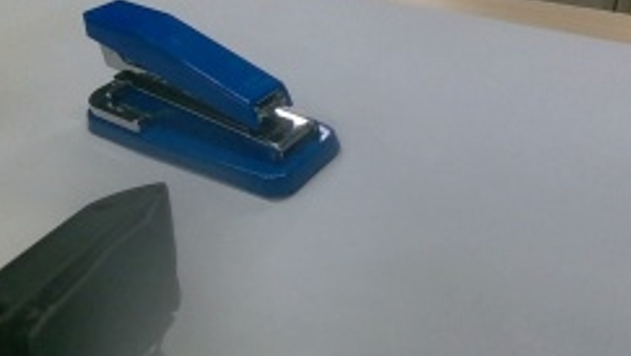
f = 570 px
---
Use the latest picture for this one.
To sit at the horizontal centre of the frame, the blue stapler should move right.
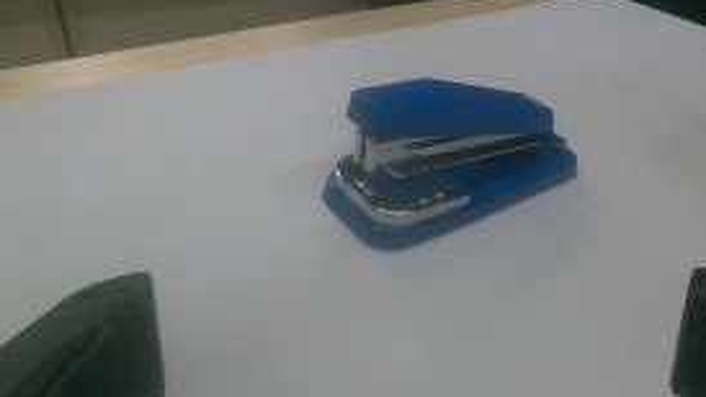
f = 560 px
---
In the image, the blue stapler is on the right.
